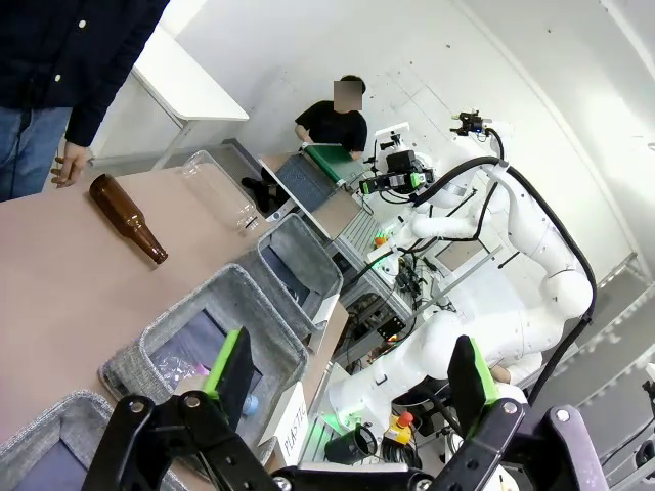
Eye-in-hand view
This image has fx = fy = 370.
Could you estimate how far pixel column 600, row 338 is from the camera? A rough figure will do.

~251 cm

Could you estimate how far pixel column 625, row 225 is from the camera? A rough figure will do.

~260 cm

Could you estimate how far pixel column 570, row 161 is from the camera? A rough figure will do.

~260 cm

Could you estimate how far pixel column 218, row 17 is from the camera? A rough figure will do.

~194 cm

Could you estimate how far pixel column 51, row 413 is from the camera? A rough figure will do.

~24 cm

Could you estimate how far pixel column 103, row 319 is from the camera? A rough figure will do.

~46 cm

